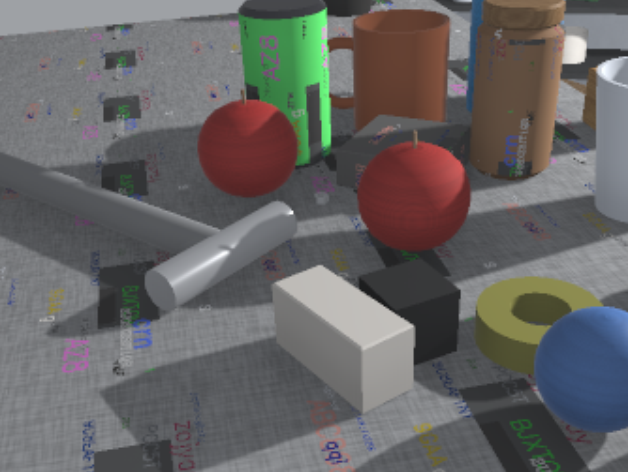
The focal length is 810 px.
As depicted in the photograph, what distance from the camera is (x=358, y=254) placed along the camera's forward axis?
523 mm

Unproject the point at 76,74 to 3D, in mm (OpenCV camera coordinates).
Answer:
(-265, -179, 915)

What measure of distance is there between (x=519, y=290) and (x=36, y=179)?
0.36m

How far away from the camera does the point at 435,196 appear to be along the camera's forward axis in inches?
19.06

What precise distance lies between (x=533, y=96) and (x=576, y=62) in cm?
183.6

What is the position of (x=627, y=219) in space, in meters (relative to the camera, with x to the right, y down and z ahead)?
(0.209, -0.011, 0.543)

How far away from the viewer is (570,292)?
1.431 ft

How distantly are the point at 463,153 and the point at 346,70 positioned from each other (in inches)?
11.23

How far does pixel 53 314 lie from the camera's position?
0.47 meters

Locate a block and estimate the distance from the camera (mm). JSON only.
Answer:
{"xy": [420, 305], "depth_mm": 399}

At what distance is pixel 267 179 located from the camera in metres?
0.58

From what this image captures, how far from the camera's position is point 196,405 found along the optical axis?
0.40 metres

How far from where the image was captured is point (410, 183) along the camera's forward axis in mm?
484

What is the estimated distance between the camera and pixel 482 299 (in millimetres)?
434

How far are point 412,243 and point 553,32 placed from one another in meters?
0.19

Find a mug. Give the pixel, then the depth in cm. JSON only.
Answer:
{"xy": [397, 64], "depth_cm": 66.7}
